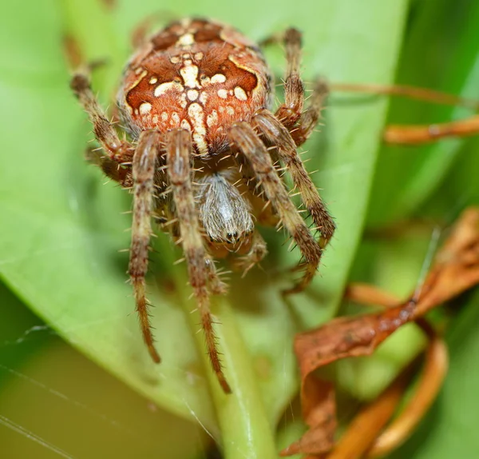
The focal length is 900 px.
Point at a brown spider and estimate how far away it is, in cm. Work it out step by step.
Location: (211, 146)
Opposite edges: (189, 18), (227, 389)
Size in pixels = sqrt((227 - 189)^2 + (389 - 18)^2) = 373 px
True size: about 2.5 cm
Depth = focal length * true size / size in pixels = 900 * 2.5 / 373 = 6.0 cm
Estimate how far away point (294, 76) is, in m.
0.063
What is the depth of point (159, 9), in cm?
7.1
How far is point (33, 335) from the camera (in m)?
0.062
